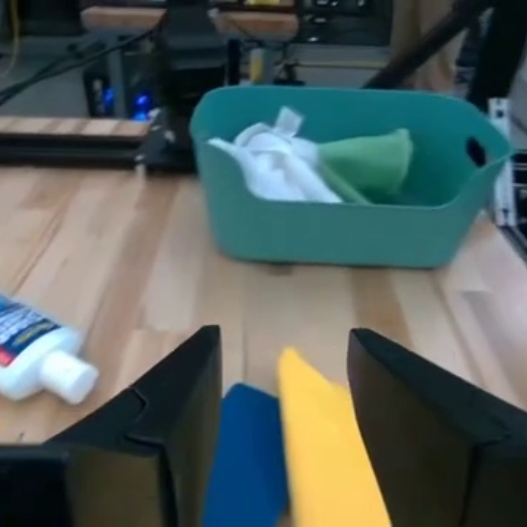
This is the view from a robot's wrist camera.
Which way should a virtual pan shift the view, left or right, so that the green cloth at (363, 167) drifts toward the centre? right
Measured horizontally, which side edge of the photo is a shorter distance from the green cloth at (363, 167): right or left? right
